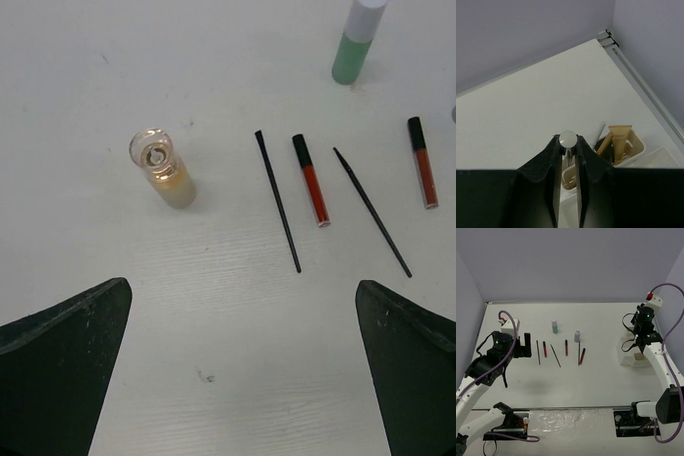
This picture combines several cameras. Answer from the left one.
### Can you tell me the distance from the gripper's fingers to the beige bottle @ x=162, y=168? [cm] Use a full sentence.
Distance from the claw tips to the beige bottle @ x=162, y=168 is estimated at 19.3 cm.

### how much further forward from fingertips to the green bottle @ x=356, y=50
[cm] Use a full sentence.
In the gripper's forward direction, the gap from the tips to the green bottle @ x=356, y=50 measures 31.0 cm.

### Tell me whether the green bottle @ x=356, y=50 is left or right of the end effector. Use a full sentence.
In this image, the green bottle @ x=356, y=50 sits on the gripper's right.

